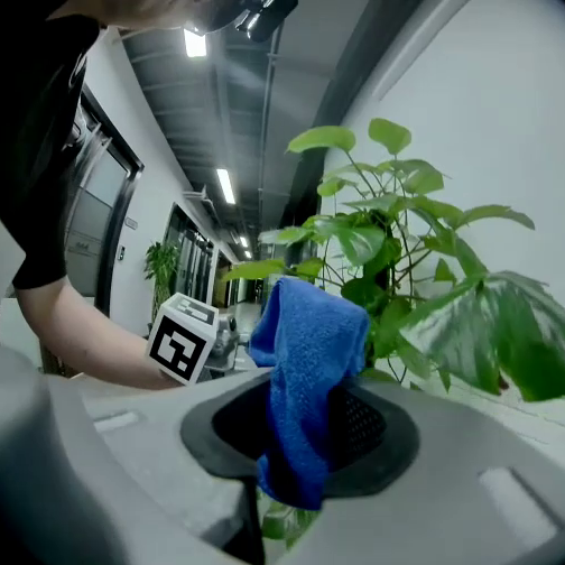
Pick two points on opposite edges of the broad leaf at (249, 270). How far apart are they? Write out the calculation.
Actual size ≈ 16.2 cm
Endpoints: (227, 273), (284, 266)
Size in pixels = √((284 - 227)² + (273 - 266)²) = 57 px
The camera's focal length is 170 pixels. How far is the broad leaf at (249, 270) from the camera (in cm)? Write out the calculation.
Depth = focal length × actual size / size in pixels = 170 × 16.2 / 57 = 48.3 cm
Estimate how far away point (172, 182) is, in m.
2.346
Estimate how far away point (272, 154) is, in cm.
200.5
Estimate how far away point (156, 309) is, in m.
2.231
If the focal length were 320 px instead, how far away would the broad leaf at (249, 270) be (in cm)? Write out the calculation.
Depth = focal length × actual size / size in pixels = 320 × 16.2 / 57 = 90.9 cm
